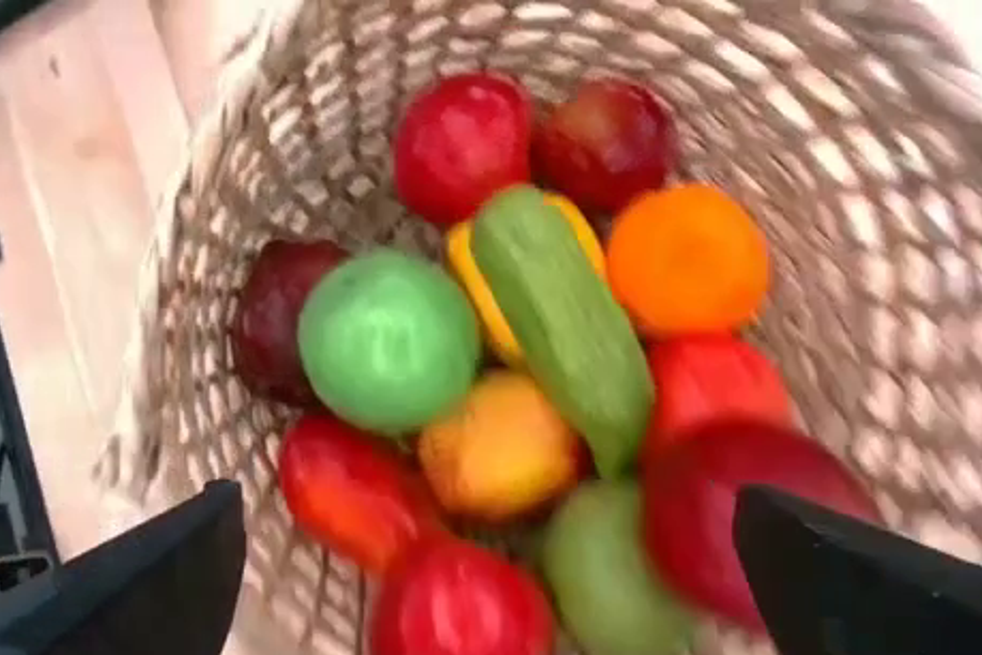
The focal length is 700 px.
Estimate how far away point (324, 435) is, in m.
0.362
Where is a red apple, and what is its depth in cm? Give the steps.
Location: (604, 138)
Edges: (564, 191), (656, 98)
Apparent span = sqrt((656 - 564)**2 + (191 - 98)**2) = 131 px
Actual span ~ 5.8 cm
Depth = focal length * actual span / apparent span = 700 * 5.8 / 131 = 31.0 cm
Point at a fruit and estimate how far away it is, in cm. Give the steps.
Location: (463, 142)
Edges: (462, 75), (462, 219)
Apparent span = 219 - 75 = 144 px
Actual span ~ 6.8 cm
Depth = focal length * actual span / apparent span = 700 * 6.8 / 144 = 33.1 cm
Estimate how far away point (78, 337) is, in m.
0.491
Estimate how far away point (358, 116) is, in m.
0.361
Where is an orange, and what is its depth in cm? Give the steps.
Location: (685, 245)
Edges: (609, 265), (764, 253)
Apparent span = sqrt((764 - 609)**2 + (265 - 253)**2) = 155 px
Actual span ~ 6.8 cm
Depth = focal length * actual span / apparent span = 700 * 6.8 / 155 = 30.7 cm
